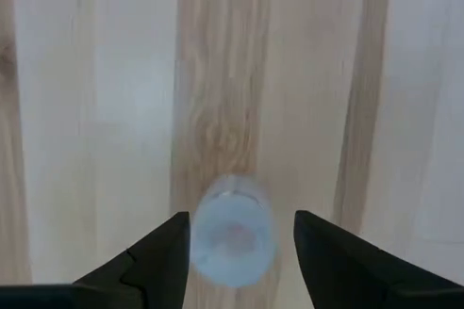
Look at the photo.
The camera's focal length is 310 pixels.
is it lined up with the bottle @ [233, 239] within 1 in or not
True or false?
True

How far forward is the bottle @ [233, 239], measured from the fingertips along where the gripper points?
About 10 mm

